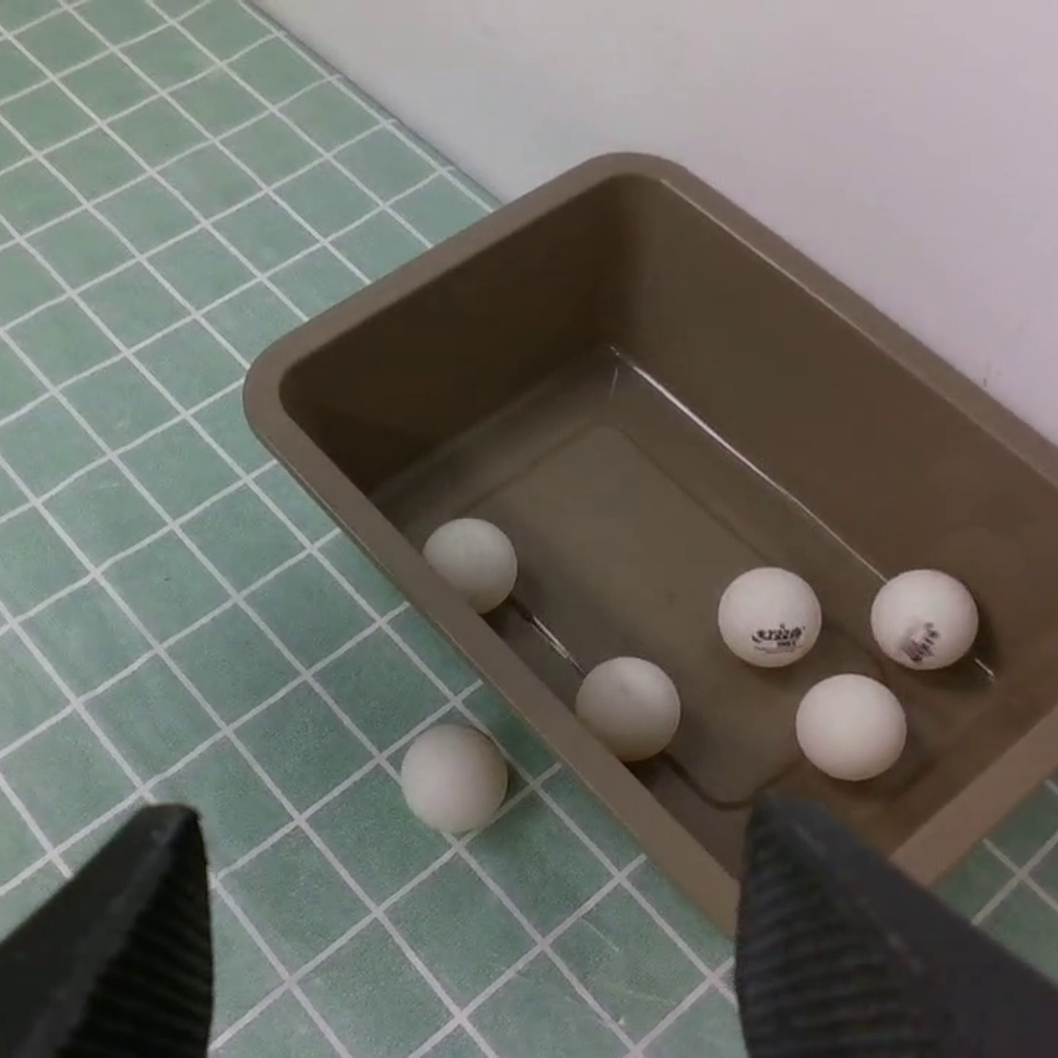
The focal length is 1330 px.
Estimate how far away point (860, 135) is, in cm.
49.9
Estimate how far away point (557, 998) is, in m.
0.476
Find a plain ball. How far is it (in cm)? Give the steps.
Pixel: (853, 725)
Opposite edges: (795, 728), (905, 728)
Apparent span = 905 - 795 = 110 px
Real span ~ 4.0 cm
Depth = focal length * real span / apparent span = 1330 * 4.0 / 110 = 48.4 cm
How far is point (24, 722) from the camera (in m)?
0.526
